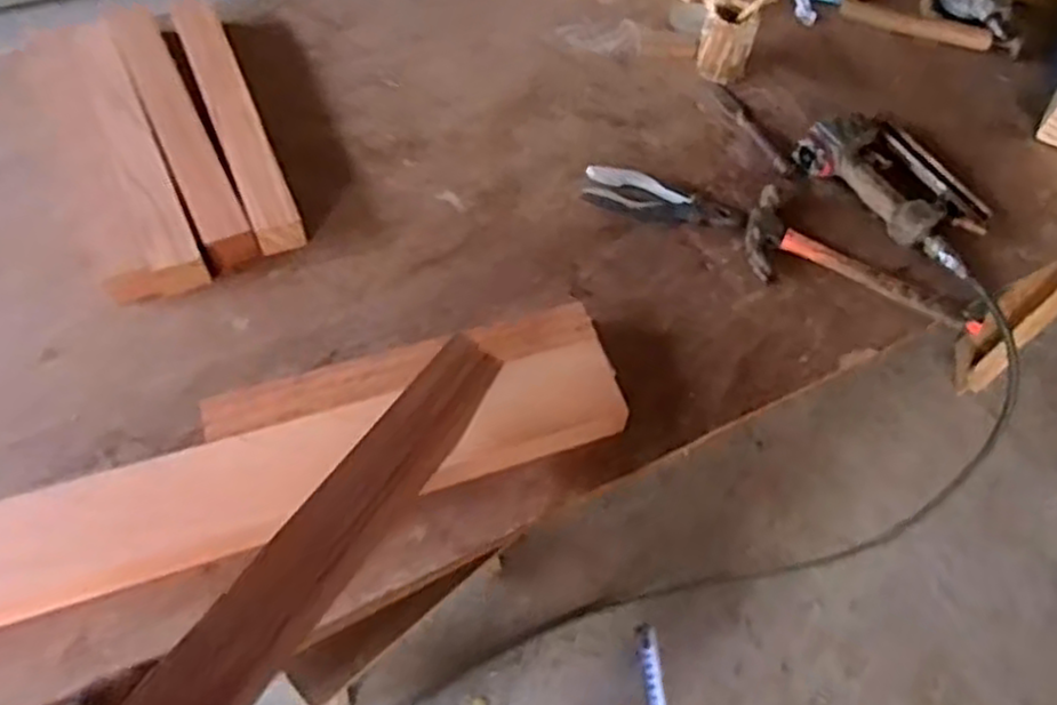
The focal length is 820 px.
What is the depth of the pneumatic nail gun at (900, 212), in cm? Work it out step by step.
Edge pixels: (793, 149), (975, 286)
Physical size parallel to the image plane ≈ 28.6 cm
Size in the image = √((975 − 793)² + (286 − 149)²) = 228 px
Depth = focal length × physical size / size in the image = 820 × 28.6 / 228 = 102.9 cm
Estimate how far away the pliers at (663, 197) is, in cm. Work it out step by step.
Edge pixels: (584, 179), (744, 225)
Physical size parallel to the image plane ≈ 20.8 cm
Size in the image = √((744 − 584)² + (225 − 179)²) = 166 px
Depth = focal length × physical size / size in the image = 820 × 20.8 / 166 = 102.7 cm
